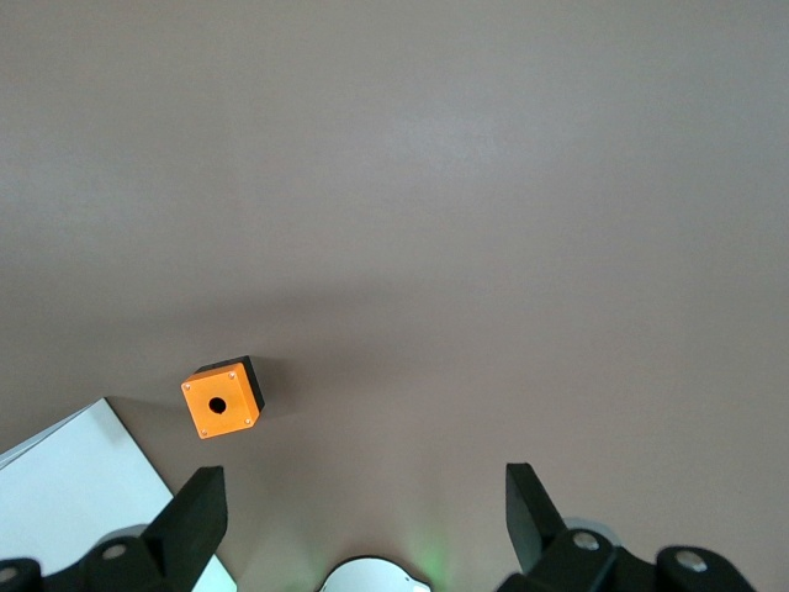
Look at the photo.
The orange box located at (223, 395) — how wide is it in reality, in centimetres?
The true width of the orange box located at (223, 395) is 8.9 centimetres.

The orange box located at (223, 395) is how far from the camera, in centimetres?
The camera sees the orange box located at (223, 395) at a depth of 59.8 centimetres.

